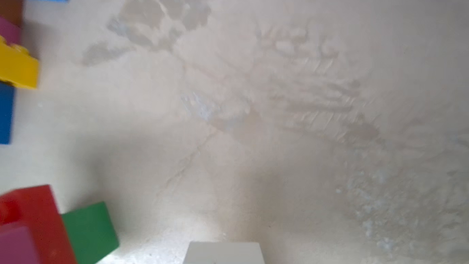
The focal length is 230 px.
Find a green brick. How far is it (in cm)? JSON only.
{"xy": [88, 225], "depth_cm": 13.8}
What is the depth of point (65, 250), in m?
0.12
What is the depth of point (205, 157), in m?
0.15
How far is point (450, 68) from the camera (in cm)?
14.2
